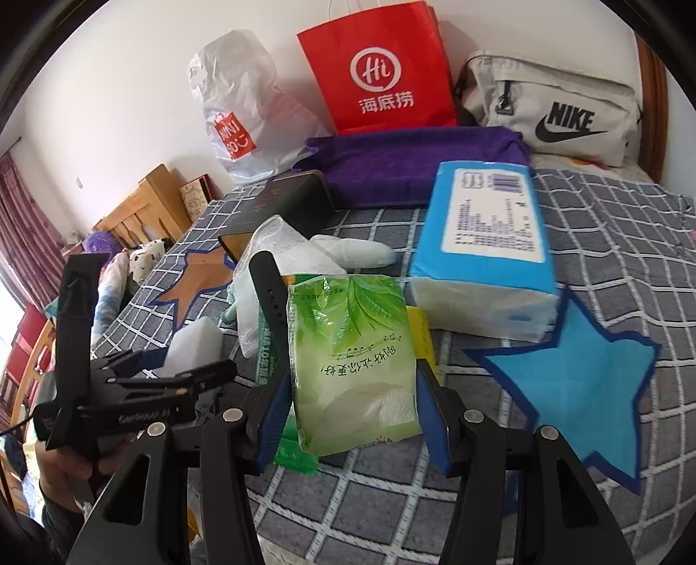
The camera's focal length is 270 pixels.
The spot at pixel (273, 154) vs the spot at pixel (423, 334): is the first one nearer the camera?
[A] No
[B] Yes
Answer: A
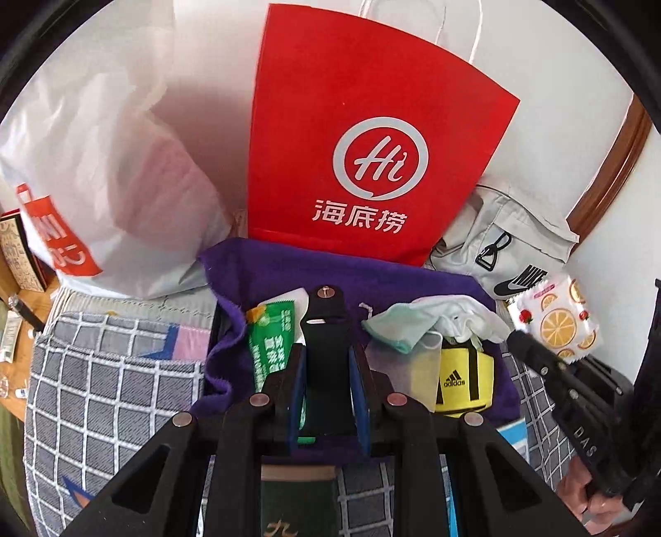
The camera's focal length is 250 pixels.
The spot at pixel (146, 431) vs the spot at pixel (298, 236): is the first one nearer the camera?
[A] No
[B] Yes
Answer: B
